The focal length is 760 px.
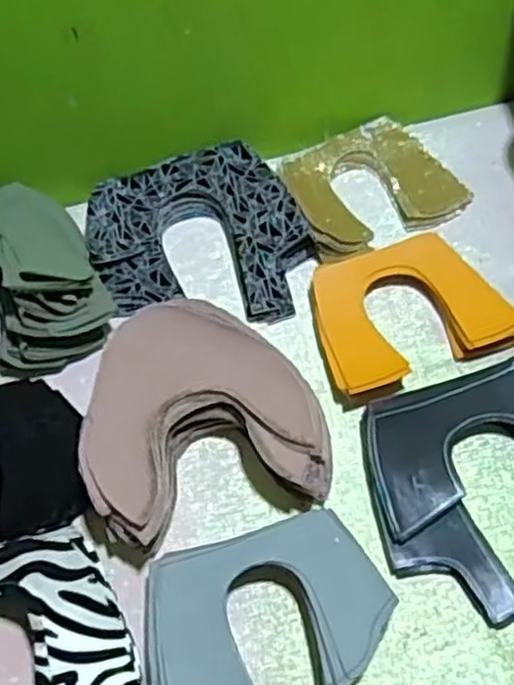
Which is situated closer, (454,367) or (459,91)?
(454,367)

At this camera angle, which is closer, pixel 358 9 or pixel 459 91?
pixel 358 9

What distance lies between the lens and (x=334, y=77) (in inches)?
28.73

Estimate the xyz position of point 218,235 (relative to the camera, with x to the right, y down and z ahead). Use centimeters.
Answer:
(-3.5, -9.9, 71.8)

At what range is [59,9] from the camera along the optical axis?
598 mm

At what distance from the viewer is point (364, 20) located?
27.82 inches

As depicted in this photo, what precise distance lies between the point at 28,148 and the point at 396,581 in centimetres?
48.4

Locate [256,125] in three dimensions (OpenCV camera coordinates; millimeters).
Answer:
(0, -208, 750)

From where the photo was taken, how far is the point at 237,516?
0.568 m

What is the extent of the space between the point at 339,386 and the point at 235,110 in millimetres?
297

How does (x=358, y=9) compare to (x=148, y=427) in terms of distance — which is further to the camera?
(x=358, y=9)

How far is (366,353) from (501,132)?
306 millimetres

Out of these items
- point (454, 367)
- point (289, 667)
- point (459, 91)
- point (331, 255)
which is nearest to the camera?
point (289, 667)

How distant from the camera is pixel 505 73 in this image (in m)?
0.760

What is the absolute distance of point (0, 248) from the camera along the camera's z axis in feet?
2.123

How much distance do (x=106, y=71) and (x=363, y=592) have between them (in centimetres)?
46.2

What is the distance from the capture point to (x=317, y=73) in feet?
2.369

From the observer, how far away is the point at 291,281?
0.684 meters

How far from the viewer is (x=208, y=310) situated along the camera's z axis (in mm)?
607

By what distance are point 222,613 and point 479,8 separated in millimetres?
596

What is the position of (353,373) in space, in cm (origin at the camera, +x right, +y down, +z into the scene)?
(7.6, 2.5, 59.8)

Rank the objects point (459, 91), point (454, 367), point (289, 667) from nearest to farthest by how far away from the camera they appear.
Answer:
1. point (289, 667)
2. point (454, 367)
3. point (459, 91)

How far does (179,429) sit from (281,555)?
12.7 centimetres
